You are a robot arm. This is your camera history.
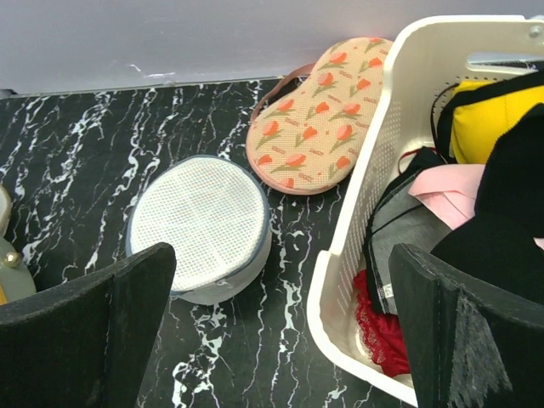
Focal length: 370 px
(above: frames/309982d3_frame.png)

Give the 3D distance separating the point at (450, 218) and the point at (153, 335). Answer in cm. 31.3 cm
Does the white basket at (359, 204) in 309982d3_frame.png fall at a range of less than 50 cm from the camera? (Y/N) Y
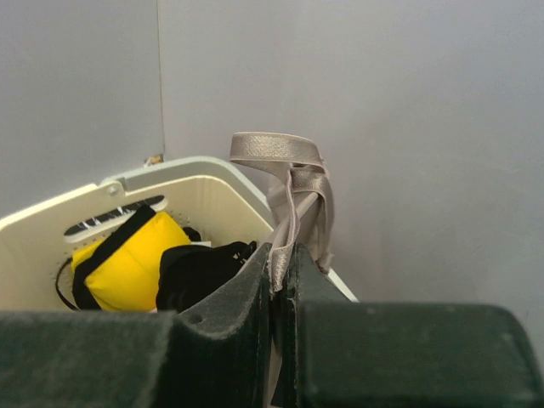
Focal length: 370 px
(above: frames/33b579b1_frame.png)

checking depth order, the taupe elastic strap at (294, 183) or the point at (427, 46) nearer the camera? the taupe elastic strap at (294, 183)
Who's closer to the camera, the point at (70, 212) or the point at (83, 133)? the point at (70, 212)
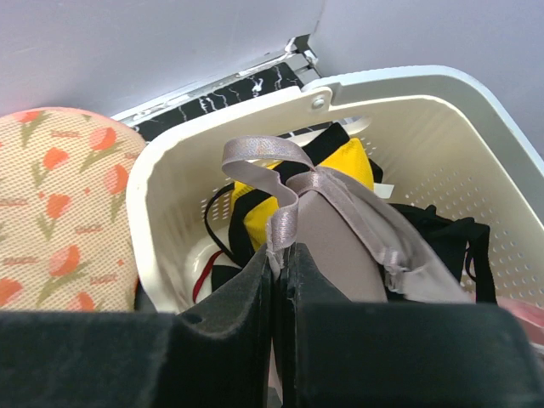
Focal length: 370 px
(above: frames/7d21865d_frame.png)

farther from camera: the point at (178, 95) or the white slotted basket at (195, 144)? the point at (178, 95)
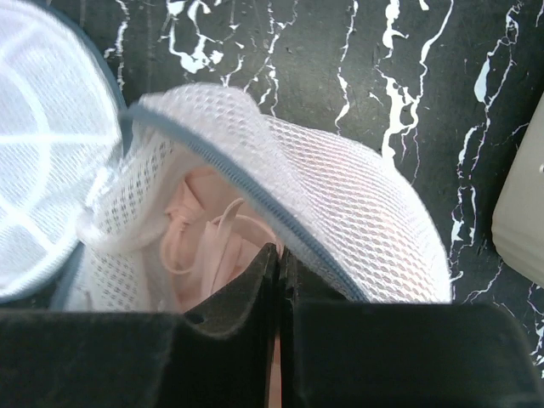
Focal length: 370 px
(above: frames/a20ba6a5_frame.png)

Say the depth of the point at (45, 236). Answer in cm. 21.8 cm
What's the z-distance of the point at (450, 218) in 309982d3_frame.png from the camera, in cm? 35.1 cm
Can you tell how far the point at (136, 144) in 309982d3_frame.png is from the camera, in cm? 68.2 cm
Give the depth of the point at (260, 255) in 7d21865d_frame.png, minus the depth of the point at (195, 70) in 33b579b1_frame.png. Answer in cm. -40.4 cm
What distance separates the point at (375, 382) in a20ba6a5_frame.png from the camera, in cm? 2.9 cm
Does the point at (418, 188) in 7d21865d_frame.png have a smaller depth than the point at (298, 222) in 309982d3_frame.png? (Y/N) Y
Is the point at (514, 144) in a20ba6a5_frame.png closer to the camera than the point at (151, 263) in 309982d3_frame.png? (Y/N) N
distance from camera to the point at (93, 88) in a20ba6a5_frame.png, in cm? 19.8 cm
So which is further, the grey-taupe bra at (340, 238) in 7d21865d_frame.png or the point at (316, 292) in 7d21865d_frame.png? the grey-taupe bra at (340, 238) in 7d21865d_frame.png
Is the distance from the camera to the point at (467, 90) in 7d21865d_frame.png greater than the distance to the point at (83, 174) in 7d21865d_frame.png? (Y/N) N
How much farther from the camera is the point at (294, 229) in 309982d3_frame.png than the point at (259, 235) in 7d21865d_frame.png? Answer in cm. 23.2 cm
